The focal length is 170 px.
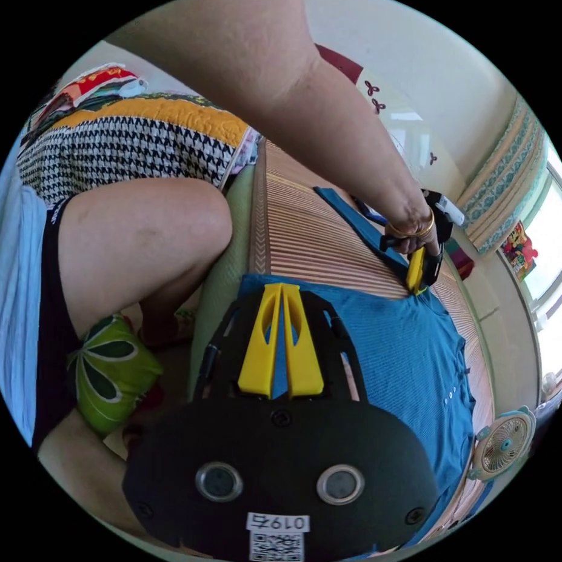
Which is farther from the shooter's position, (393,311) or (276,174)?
(276,174)

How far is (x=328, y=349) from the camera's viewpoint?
0.071m

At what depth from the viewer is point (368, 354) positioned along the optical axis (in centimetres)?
22.3

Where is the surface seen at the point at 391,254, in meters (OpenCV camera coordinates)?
(0.320, -0.080, 0.430)

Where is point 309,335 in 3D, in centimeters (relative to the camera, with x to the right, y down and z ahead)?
(1.4, 2.6, 7.8)

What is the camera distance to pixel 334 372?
0.201ft

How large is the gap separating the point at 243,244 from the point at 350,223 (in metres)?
0.325

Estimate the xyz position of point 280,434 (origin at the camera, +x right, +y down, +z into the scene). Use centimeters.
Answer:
(0.0, 4.6, 3.8)

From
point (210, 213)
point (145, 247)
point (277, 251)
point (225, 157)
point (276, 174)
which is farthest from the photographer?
point (276, 174)

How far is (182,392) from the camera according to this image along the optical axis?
1.633 feet

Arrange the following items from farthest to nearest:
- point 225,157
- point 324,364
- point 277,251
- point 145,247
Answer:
point 225,157
point 277,251
point 145,247
point 324,364

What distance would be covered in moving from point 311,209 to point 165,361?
74.5 cm

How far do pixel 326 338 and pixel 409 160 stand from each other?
4.225ft

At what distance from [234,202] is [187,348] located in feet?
1.911

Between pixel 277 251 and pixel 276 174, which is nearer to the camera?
pixel 277 251

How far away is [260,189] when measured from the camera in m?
0.385

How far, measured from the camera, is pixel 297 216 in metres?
0.373

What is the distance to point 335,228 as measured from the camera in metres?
0.400

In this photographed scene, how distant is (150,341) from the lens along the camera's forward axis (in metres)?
0.496

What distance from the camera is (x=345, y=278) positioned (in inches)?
11.86

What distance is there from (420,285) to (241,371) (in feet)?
1.340

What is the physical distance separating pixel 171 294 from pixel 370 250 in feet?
1.541

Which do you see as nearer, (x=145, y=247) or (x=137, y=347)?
(x=145, y=247)
